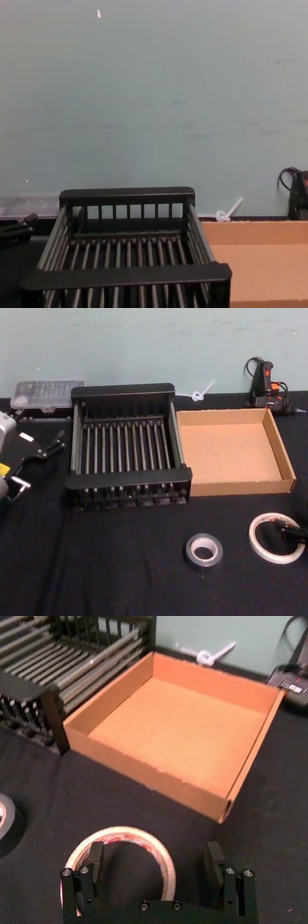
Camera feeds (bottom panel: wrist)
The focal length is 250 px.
Depth of the white tape at (x=119, y=863) from the viewer? [cm]
Approx. 22.0 centimeters.
How far is the surface at (x=184, y=694) away from the white tape at (x=119, y=863)? [cm]
Approx. 26.9 centimeters.
The surface at (x=42, y=854) or the brown box at (x=176, y=738), farther from camera?
The brown box at (x=176, y=738).
What's the straight distance from the surface at (x=278, y=699) over to the brown box at (x=176, y=738)? [cm]
Approx. 13.4 centimeters.
What distance is the surface at (x=184, y=694) from the camera at? [cm]
Approx. 38.7 centimeters.
What depth would a depth sensor at the camera report for the surface at (x=126, y=870)? [cm]
Approx. 21.6 centimeters.
What's the extra depth of the surface at (x=107, y=716) beyond the surface at (x=255, y=859)? [cm]
Approx. 12.3 centimeters.
